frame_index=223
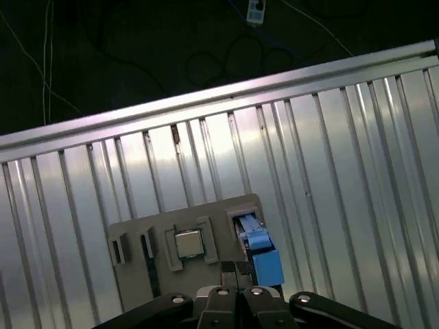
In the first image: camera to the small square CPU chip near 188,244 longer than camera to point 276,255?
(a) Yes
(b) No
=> (a)
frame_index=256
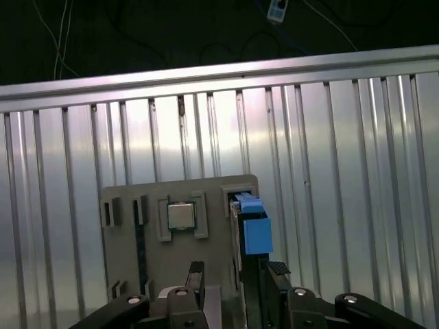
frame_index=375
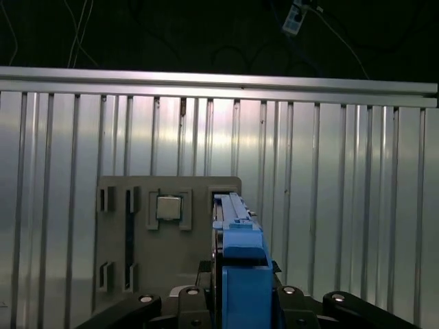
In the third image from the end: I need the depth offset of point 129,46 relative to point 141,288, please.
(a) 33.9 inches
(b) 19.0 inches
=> (a)
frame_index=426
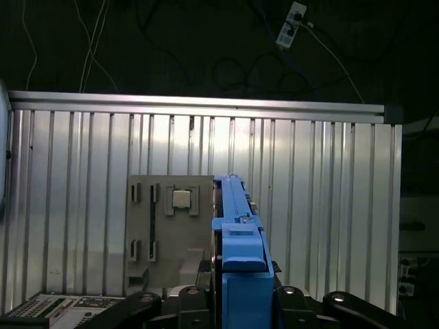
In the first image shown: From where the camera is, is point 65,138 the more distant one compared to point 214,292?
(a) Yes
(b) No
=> (a)
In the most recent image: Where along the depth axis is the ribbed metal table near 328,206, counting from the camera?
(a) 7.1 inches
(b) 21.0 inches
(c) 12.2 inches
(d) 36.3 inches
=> (b)
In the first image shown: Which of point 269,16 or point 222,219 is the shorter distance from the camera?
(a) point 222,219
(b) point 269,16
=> (a)
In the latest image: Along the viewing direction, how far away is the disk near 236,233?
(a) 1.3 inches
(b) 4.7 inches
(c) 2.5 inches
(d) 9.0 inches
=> (b)
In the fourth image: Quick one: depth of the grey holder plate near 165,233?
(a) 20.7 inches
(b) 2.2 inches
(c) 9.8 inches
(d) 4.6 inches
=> (a)
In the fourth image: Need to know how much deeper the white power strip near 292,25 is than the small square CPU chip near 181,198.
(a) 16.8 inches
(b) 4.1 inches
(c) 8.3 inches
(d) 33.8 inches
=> (d)
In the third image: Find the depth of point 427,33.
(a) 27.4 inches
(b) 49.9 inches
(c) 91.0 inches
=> (b)
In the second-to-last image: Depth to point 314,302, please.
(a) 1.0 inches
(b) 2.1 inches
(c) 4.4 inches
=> (c)
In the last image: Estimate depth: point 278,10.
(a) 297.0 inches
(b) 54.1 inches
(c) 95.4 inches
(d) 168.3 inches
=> (b)
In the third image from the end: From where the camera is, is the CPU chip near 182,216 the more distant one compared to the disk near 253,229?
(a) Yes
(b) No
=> (a)
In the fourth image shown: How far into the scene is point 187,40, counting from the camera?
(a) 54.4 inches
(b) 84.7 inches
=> (a)
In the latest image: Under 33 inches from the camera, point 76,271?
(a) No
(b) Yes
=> (b)
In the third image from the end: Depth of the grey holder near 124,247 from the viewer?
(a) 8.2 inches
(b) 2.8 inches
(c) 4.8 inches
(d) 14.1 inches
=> (d)
